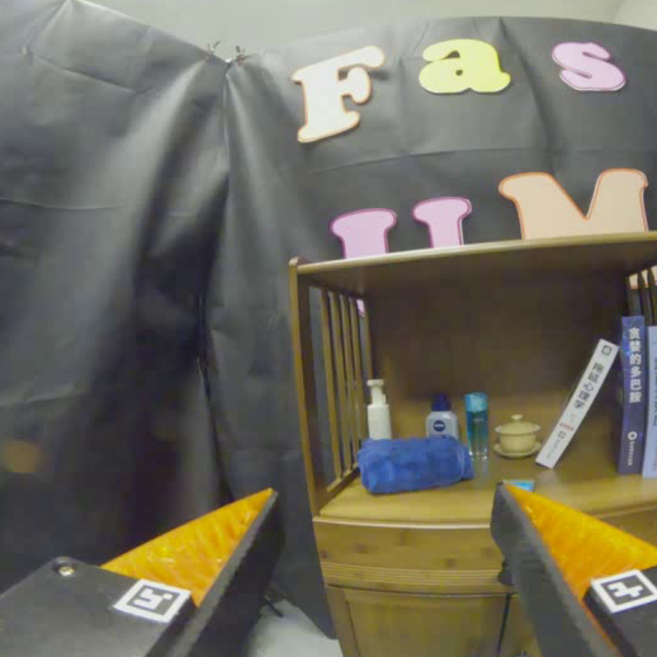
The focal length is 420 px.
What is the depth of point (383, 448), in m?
0.66
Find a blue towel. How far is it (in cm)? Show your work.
Position in the image: (415, 463)
Endpoints: (359, 468), (470, 462)
Size in pixels = sqrt((470 - 359)**2 + (468 - 462)**2) = 111 px
True size ~ 17.3 cm
Distance from the camera = focal length * true size / size in pixels = 420 * 17.3 / 111 = 65.5 cm
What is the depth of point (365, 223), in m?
0.94
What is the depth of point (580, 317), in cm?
79.4
